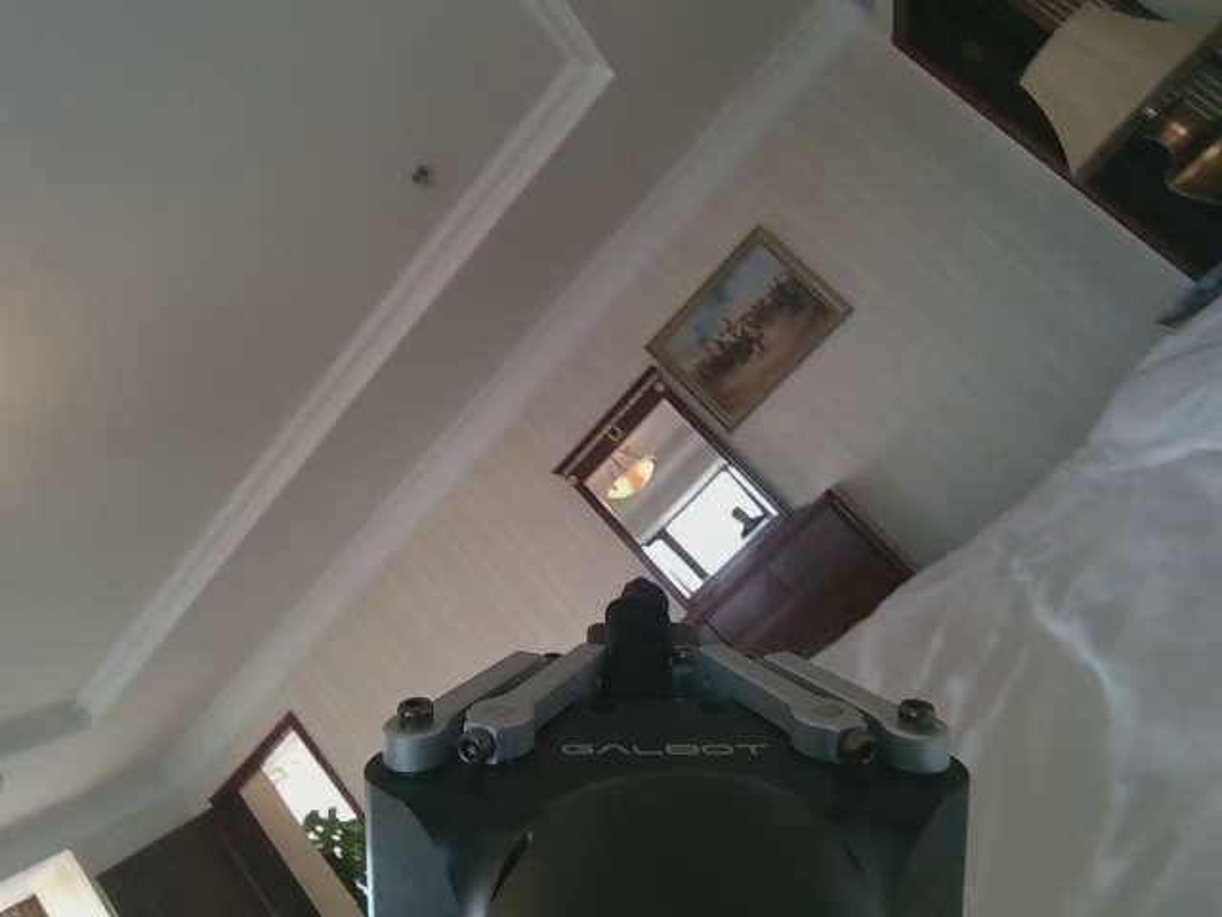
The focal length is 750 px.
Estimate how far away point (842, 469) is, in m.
3.373
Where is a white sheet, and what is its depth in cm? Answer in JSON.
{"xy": [1062, 639], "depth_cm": 69.6}
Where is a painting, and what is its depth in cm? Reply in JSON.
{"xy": [760, 314], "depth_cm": 348.6}
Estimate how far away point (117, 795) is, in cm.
432.8
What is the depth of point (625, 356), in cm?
372.3
